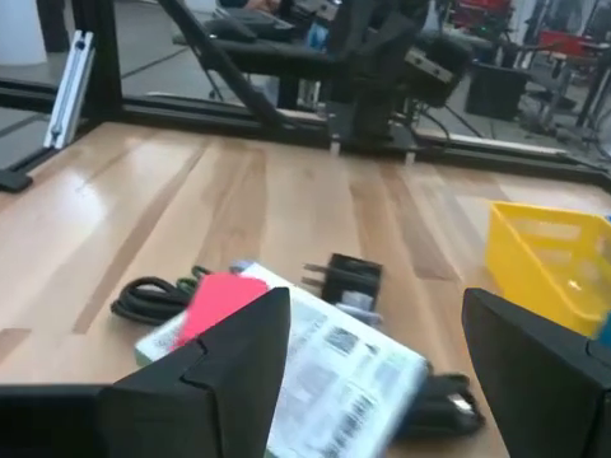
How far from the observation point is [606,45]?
362.0 centimetres

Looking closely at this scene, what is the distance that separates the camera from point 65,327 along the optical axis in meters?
0.25

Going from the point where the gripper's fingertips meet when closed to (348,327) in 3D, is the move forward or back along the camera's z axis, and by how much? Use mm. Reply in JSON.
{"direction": "forward", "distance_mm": 108}

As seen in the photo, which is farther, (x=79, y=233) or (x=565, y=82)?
(x=565, y=82)

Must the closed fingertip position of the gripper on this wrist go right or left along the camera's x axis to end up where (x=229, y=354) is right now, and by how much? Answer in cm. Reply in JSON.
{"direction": "left", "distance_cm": 3.2}

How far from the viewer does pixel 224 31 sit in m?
0.86

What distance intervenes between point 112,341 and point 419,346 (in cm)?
18.9

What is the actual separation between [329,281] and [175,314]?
3.88 inches

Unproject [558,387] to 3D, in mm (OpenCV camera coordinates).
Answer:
(42, 26, 65)

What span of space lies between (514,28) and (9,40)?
4.08 metres

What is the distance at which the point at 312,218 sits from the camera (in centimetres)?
40.7

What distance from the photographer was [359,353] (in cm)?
20.2

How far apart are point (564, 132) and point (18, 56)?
4.64m

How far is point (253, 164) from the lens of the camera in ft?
1.65

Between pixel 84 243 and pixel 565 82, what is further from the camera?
pixel 565 82

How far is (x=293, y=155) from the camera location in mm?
547

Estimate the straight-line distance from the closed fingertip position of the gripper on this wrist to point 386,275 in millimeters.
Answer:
234

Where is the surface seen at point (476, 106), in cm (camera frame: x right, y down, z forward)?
(175.4, -125.7, 410.1)

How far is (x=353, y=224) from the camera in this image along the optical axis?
15.89 inches

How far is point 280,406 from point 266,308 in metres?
0.10

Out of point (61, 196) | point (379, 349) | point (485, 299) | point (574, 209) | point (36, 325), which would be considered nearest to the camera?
point (485, 299)

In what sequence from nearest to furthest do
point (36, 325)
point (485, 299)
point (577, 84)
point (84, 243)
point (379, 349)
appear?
point (485, 299)
point (379, 349)
point (36, 325)
point (84, 243)
point (577, 84)

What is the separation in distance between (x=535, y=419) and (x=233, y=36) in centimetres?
91.9

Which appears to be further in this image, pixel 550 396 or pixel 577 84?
pixel 577 84

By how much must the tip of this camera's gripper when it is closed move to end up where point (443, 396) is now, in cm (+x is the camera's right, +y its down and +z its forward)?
(5.2, 6.8, 10.0)

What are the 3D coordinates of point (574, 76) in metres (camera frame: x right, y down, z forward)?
(2.612, -1.478, 3.792)

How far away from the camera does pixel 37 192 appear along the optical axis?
38.6 centimetres
